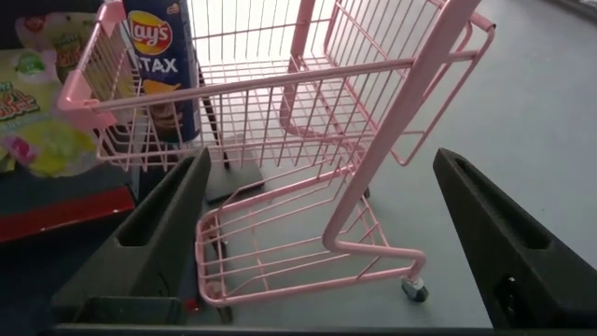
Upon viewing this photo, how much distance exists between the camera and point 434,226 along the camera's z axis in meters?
1.089

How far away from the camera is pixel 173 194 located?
0.098 m

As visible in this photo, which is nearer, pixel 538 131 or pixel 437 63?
pixel 437 63

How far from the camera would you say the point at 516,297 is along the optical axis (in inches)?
2.95

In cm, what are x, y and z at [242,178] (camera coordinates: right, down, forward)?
(-20.2, 3.6, 116.3)

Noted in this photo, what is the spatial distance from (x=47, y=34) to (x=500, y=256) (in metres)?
0.718

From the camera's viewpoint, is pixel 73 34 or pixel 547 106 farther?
pixel 547 106

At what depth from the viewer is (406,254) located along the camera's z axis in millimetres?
718

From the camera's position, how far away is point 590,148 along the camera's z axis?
1332mm

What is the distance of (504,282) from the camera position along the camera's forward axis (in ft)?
0.260

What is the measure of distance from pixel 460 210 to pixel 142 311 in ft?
0.316

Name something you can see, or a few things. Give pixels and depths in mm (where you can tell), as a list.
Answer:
- cart (410, 112)
- blue can (163, 65): 362 mm

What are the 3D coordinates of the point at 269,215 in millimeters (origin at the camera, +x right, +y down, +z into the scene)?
(-95, 160, 1069)

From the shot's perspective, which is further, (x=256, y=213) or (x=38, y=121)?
(x=256, y=213)

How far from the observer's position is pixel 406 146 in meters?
1.327

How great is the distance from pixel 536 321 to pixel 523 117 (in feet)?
5.814

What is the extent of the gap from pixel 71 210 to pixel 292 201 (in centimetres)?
68.2

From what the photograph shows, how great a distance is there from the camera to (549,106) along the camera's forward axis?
1507 millimetres
